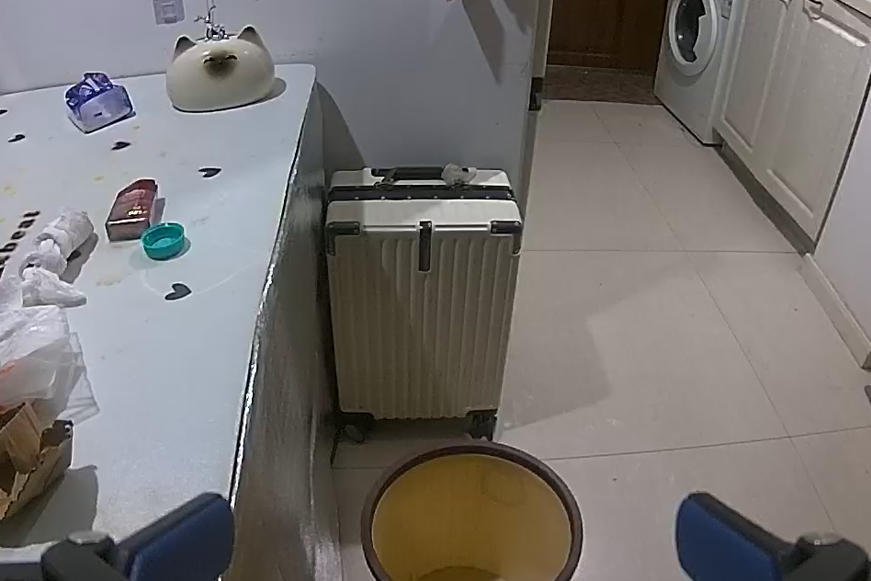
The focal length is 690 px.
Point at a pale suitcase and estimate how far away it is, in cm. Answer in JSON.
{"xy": [423, 254], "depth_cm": 117.9}
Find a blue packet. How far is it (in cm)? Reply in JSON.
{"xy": [96, 105], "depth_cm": 92.5}
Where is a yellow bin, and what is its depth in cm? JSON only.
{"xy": [473, 532], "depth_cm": 90.6}
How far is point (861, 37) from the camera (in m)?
1.611
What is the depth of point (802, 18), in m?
1.895
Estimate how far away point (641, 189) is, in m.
2.410
